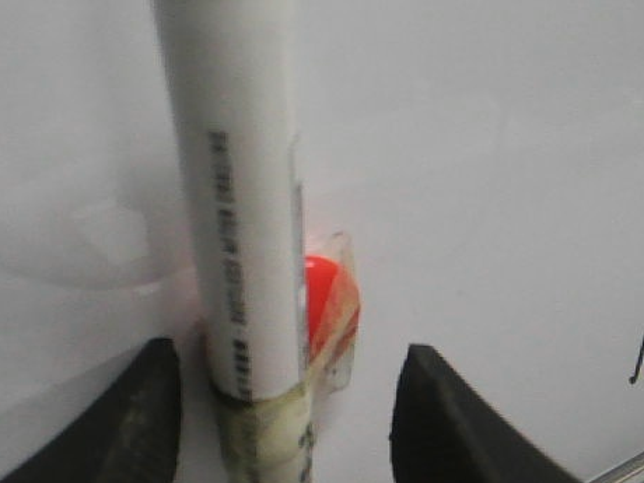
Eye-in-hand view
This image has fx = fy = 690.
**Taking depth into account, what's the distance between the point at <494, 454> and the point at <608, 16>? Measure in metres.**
Between the point at <494, 454> and the point at <608, 16>, the distance is 0.087 metres.

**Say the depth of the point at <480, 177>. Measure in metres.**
The distance from the camera to the point at <480, 177> is 0.134 metres.

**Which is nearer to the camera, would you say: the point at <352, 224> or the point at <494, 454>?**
Between the point at <352, 224> and the point at <494, 454>, the one more in the foreground is the point at <494, 454>.

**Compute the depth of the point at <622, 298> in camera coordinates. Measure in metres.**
From the lens, the point at <622, 298> is about 0.181 metres away.

